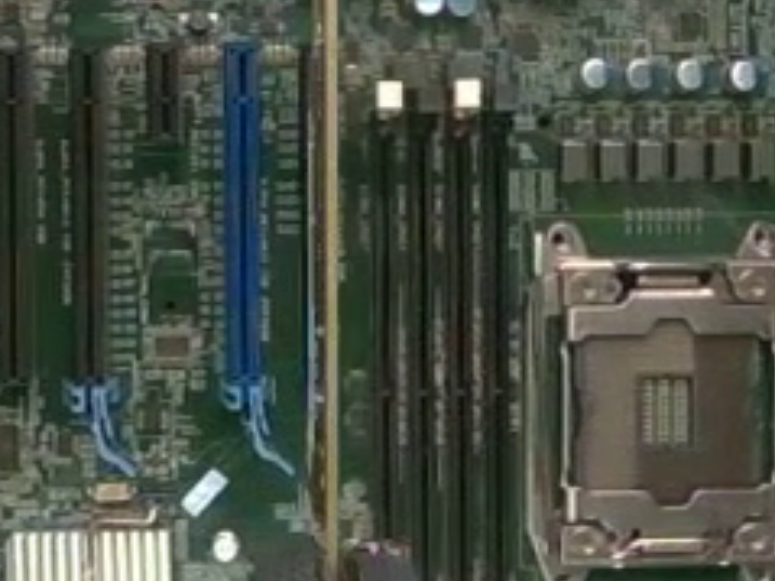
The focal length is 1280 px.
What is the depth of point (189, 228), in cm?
34.8
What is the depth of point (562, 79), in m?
0.350
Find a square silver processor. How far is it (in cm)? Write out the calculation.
Location: (663, 371)
Endpoints: (666, 261), (666, 566)
Size in pixels = 566 - 261 = 305 px
Physical size ≈ 8.3 cm
Distance from the camera = focal length × physical size / size in pixels = 1280 × 8.3 / 305 = 34.8 cm
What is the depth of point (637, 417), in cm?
34.8
